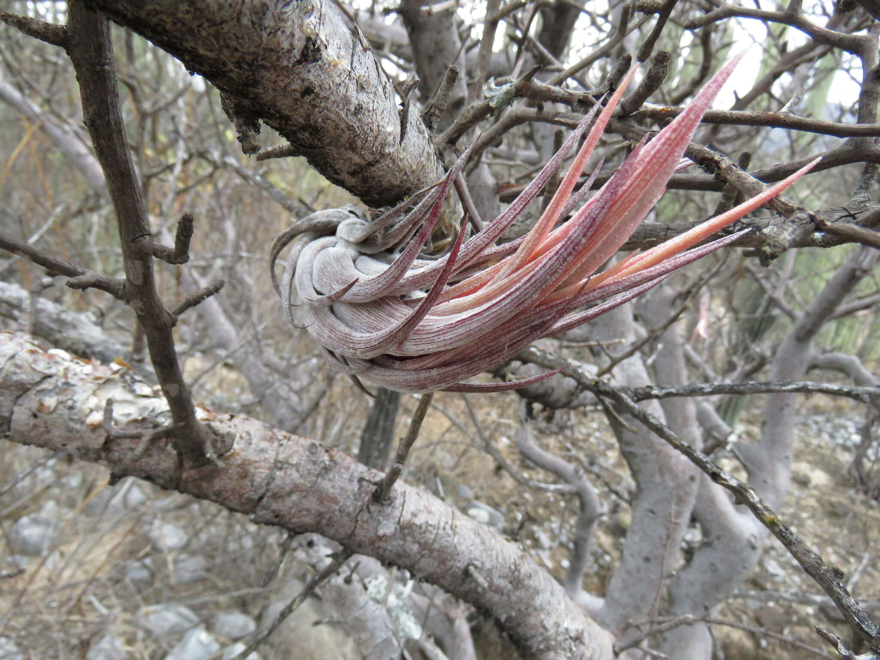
Give me the depth of the tillandsia plant located at (489,278). Give it in cm. Just the number. 21.0
between the point at (300,77) and the point at (342,271) which is further from camera point at (342,271)
Work out how far the point at (636,182) is from the camera's viewpoint. Give it in cm. Just the number. 17.6
Q: distance between the point at (300,77) and the tillandsia plant located at (489,278), in cm? Just the number. 10.6
Guess how far the point at (565,254) is from the lens. Give it in cm. Just the number. 17.9
Now find how far the point at (565,254) is from the point at (342,271). Give it in cm. Just the number. 10.9
